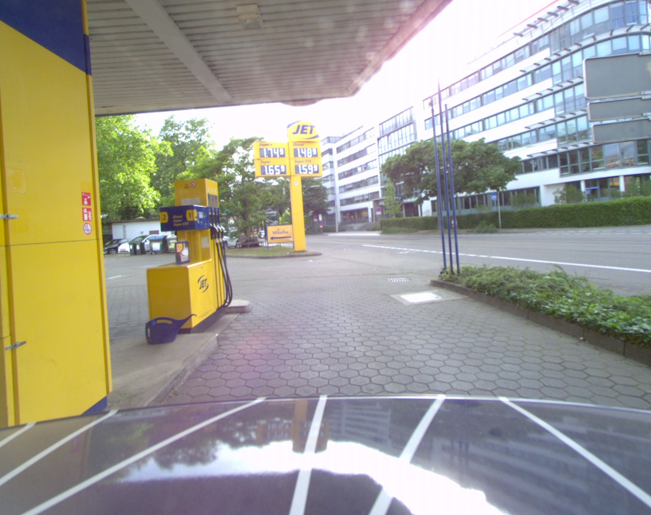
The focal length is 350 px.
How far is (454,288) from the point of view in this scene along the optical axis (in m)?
7.79

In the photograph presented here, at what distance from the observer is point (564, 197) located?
31508 mm

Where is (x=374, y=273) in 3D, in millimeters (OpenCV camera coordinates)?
(1706, 523, 12250)

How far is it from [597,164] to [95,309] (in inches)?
1620

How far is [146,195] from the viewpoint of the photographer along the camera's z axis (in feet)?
117

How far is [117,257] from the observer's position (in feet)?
90.2

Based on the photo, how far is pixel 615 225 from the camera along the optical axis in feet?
80.9

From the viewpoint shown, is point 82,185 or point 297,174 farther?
point 297,174

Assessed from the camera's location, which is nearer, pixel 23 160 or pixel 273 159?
pixel 23 160

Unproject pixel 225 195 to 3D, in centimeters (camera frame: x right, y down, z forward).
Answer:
(-689, -431, 2372)

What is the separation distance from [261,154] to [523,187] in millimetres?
32132

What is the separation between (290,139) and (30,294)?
19.4 metres

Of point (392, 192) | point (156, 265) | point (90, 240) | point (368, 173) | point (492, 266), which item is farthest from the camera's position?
point (368, 173)

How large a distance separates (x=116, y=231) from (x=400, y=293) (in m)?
35.5

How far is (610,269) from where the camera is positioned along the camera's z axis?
10373mm

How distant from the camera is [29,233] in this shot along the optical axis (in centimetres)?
217

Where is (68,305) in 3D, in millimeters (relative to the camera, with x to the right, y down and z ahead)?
(-1803, 327, 2499)

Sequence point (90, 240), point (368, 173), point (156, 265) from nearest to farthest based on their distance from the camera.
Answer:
point (90, 240), point (156, 265), point (368, 173)

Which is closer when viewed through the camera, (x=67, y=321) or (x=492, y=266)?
(x=67, y=321)

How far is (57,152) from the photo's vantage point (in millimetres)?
2387

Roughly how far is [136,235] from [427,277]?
34044mm

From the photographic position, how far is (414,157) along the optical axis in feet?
109

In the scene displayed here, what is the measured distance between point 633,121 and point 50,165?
27.7ft
